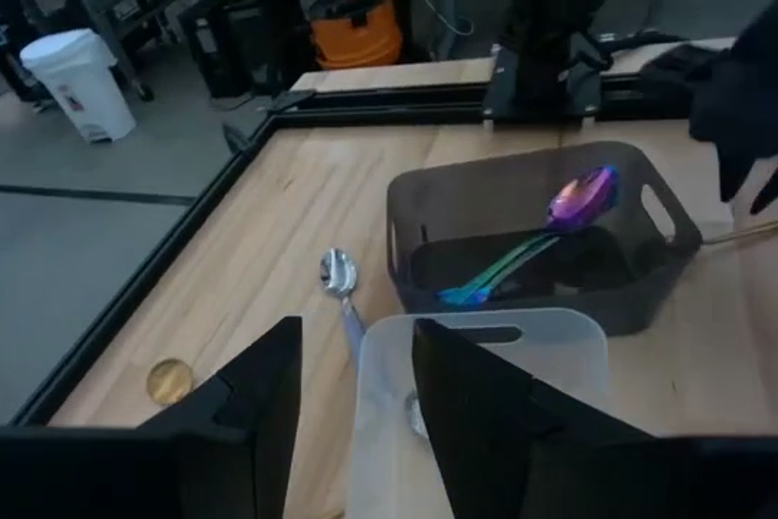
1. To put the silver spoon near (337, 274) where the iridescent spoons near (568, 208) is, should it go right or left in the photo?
right
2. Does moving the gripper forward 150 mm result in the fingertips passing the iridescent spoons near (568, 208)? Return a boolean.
false
